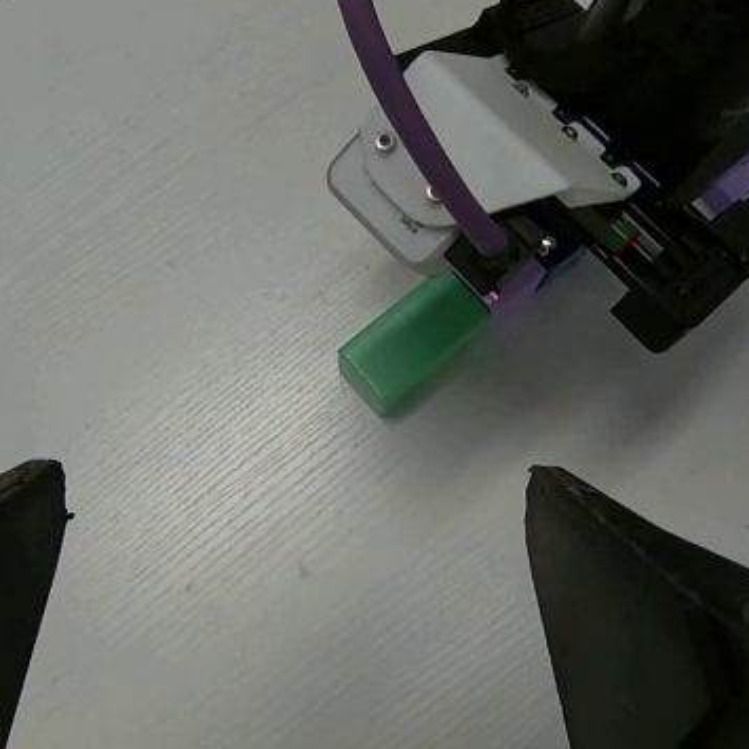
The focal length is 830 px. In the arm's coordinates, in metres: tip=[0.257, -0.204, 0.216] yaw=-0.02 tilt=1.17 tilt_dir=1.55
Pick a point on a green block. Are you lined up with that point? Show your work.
Green block: at (412, 340)
Where the gripper would land if it went straight down: (311, 566)
Offset right in the picture ≈ 0.041 m
Offset up in the picture ≈ 0.089 m
Picture right, in the arm's axes = (cos(yaw), sin(yaw)) = (cos(-0.02), sin(-0.02)) = (1.000, -0.020)
Picture up, in the arm's axes = (-sin(yaw), cos(yaw)) = (0.020, 1.000)
Move = offset right × picture right + offset up × picture up = 0.041 × (1.000, -0.020) + 0.089 × (0.020, 1.000) = (0.043, 0.088) m
Target = tip + move = (0.257, -0.204) + (0.043, 0.088) = (0.300, -0.116) m
Length of the move = √(0.043² + 0.088²) = 0.098 m
Lined up (within 0.02 m)? 0.098 ≥ 0.02, so no
